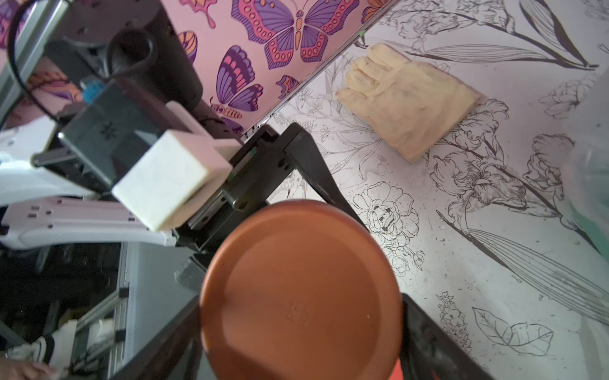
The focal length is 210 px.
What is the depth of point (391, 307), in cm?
8.0
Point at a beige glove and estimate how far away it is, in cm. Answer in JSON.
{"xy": [409, 99], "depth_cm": 37.6}
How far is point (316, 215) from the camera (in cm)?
8.3
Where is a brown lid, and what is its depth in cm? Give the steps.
Location: (301, 301)
Edge pixels: (202, 290), (398, 290)
Size in the image = 398 − 202 = 196 px
True size ≈ 7.6 cm
Depth = focal length × true size ÷ size in the image = 210 × 7.6 ÷ 196 = 8.1 cm
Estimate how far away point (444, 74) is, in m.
0.356
